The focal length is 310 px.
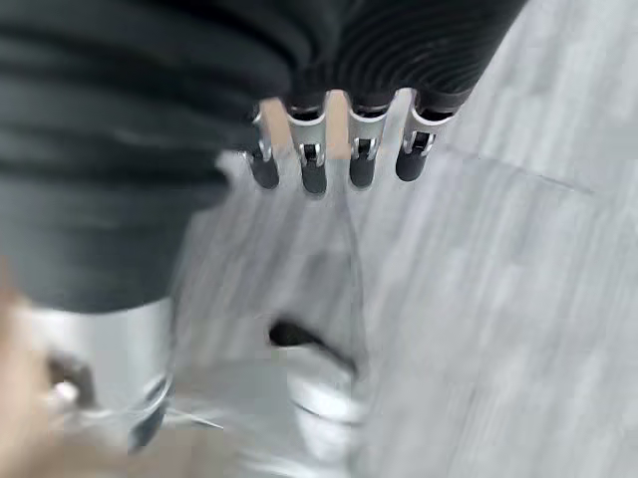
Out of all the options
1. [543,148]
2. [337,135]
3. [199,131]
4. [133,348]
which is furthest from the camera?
[543,148]

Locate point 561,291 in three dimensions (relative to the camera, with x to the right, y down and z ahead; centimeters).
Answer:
(48.6, 7.0, 59.2)

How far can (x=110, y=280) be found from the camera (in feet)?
0.230

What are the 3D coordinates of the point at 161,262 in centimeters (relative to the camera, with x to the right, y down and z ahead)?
(-3.3, 0.2, 7.3)

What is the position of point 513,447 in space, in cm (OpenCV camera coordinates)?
(39.1, 35.8, 58.2)

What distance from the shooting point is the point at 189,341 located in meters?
0.641

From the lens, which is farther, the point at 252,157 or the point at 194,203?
the point at 252,157

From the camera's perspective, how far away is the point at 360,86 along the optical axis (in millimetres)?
67

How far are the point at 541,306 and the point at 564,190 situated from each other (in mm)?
226

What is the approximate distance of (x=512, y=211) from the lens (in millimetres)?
608

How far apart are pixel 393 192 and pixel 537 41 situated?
0.419 m

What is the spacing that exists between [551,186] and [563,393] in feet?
1.277

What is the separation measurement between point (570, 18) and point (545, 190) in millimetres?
363

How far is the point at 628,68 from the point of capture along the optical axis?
0.608m

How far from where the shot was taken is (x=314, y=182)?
180 mm

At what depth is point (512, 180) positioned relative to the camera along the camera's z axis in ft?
2.006

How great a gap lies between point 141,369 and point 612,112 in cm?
88.5

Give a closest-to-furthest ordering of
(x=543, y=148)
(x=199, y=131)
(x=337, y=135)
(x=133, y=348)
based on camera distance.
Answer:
(x=199, y=131), (x=133, y=348), (x=337, y=135), (x=543, y=148)

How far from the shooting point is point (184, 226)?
7.0 cm

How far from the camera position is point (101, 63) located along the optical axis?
4.0cm

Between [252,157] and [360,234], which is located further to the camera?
[360,234]

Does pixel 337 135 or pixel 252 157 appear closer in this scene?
pixel 252 157

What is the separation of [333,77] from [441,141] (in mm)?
649
